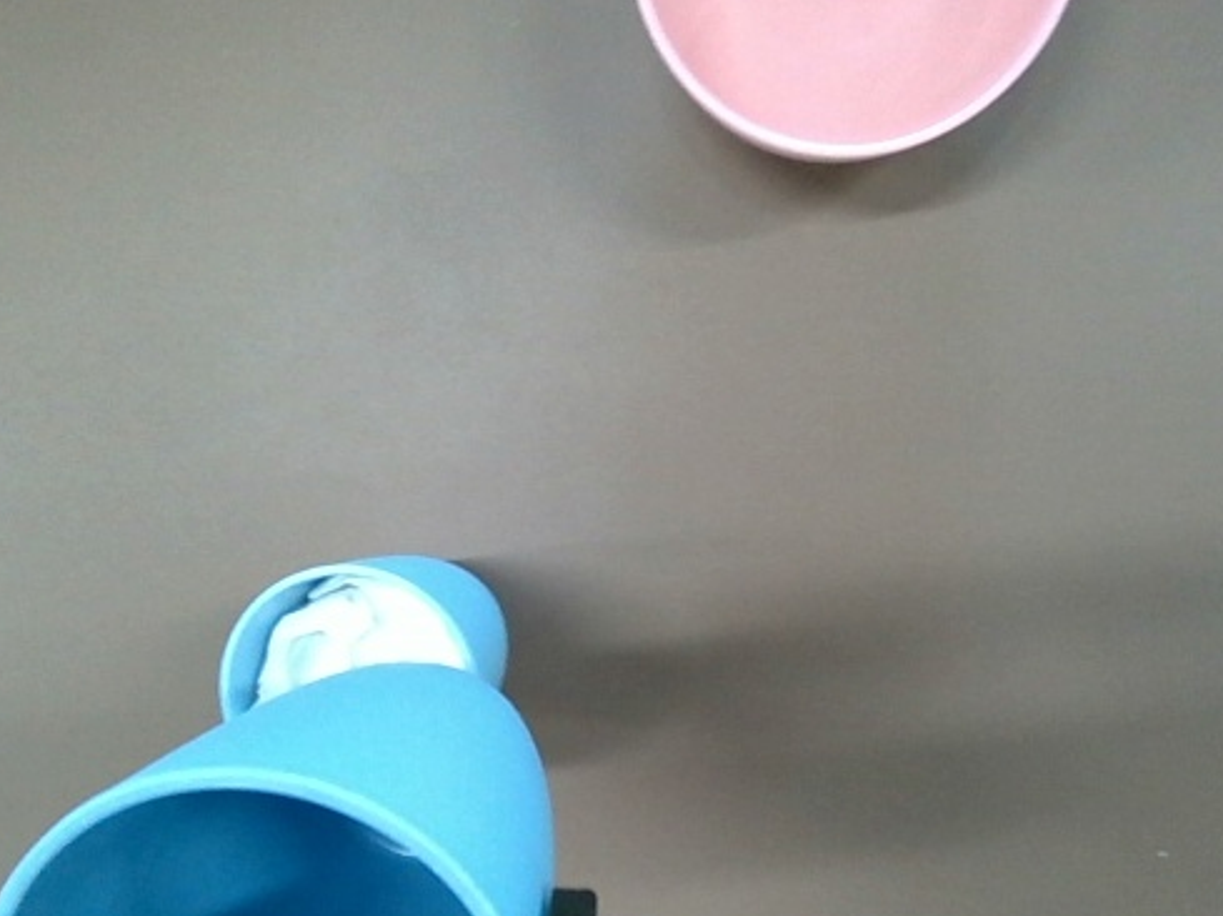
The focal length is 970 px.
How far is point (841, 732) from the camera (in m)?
0.380
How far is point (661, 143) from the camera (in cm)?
35.0
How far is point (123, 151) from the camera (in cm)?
36.6
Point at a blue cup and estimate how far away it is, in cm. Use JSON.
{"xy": [296, 867], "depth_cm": 20.5}
